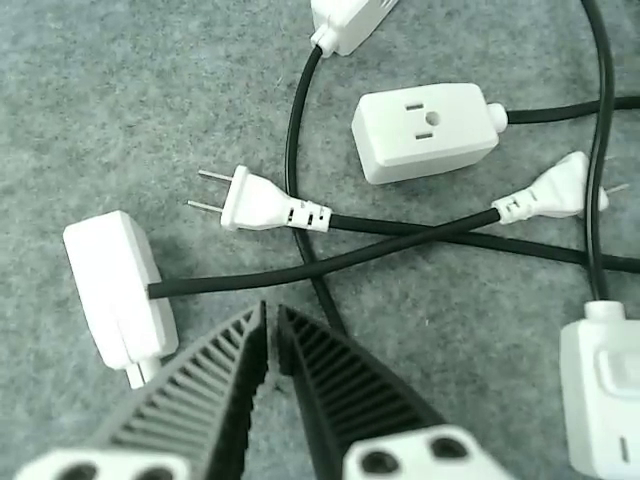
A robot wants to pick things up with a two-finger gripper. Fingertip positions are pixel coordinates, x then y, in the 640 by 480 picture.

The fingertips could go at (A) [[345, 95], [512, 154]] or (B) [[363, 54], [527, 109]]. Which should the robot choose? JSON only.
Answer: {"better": "A", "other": "slips"}

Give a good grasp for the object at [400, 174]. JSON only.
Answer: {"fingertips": [[411, 83], [444, 200]]}

